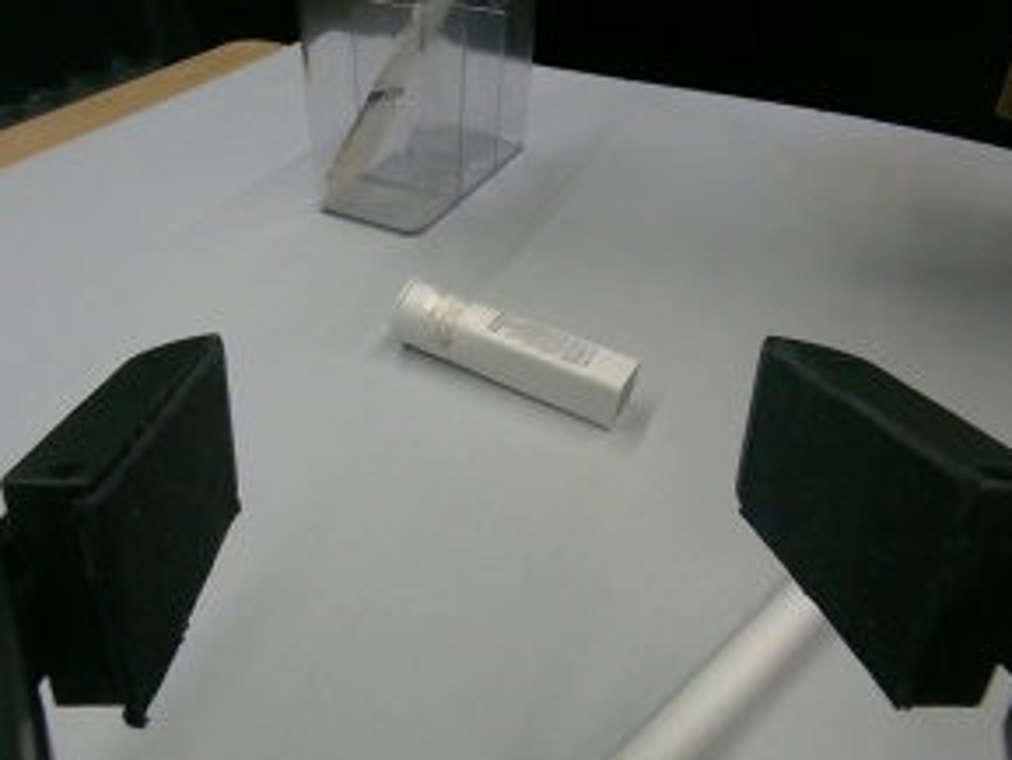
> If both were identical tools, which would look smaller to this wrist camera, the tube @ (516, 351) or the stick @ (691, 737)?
the tube
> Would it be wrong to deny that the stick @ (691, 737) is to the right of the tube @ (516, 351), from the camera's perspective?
yes
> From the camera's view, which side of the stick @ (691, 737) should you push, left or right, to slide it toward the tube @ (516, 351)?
right
